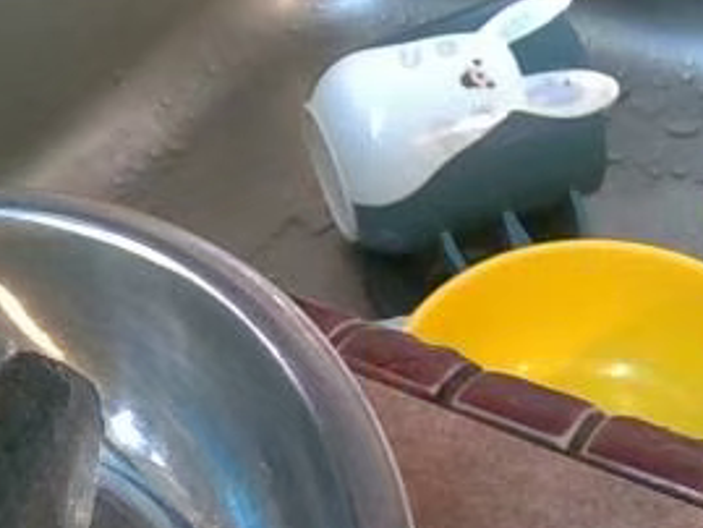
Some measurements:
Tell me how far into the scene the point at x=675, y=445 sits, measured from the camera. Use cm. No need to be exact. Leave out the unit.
14
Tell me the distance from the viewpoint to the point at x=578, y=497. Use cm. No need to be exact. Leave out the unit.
14
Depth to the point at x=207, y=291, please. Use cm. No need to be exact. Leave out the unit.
13
